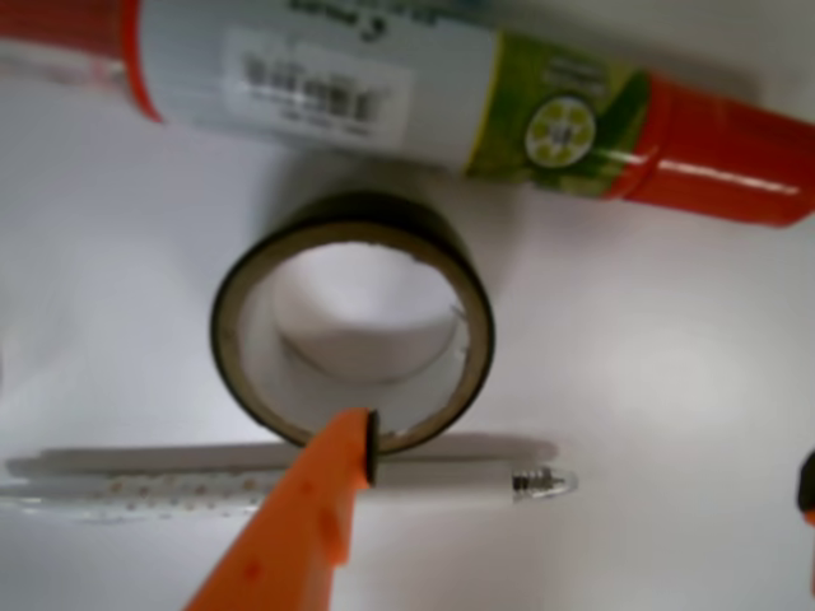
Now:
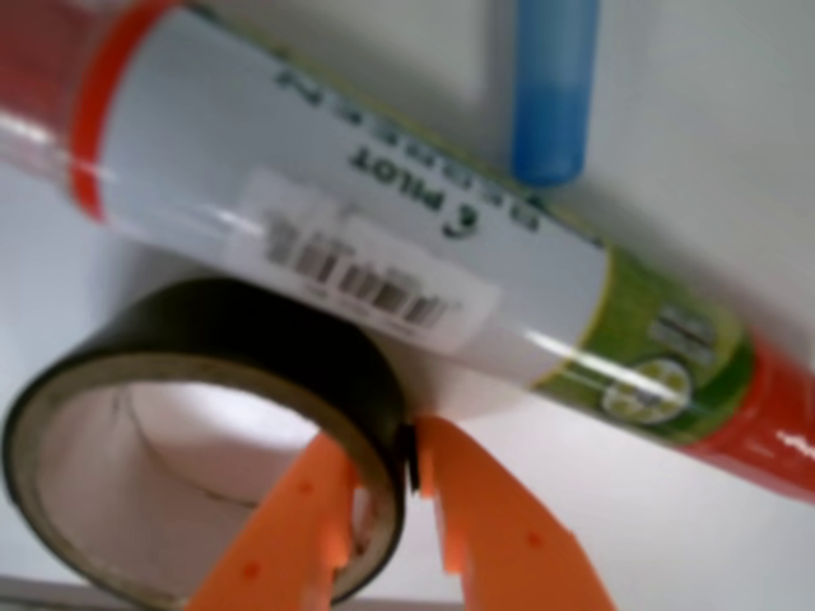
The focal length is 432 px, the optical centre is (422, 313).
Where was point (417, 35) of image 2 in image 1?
out of view
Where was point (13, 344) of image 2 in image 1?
[88, 210]
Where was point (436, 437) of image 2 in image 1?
hidden
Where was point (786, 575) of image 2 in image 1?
[776, 391]
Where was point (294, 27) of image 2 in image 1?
out of view
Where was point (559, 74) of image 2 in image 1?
out of view
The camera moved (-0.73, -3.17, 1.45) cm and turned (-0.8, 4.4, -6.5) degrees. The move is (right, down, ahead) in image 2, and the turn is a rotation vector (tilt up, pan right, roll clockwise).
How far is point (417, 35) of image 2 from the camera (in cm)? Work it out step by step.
Same point in image 1: out of view, so can't triangulate
Estimated depth ≈ 4.5 cm
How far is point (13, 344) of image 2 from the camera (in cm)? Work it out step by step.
Same point in image 1: (88, 210)
Lens distortion: small
Without the rotation = (88, 210) rotated by (0.8, -4.4, 6.5) degrees = (46, 155)
Disparity in y = 155 − 344 = -189 px
Pixels from centre = 155 − 313 = -158 px
Depth = (focal length × move down − pixels from centre × move ahead) ÷ disparity = (432 × (-3.17) − (-158) × 1.45) ÷ (-189) = (-1369.44 − (-229.1)) ÷ (-189) = -1140.34 ÷ (-189) = 6.0 cm
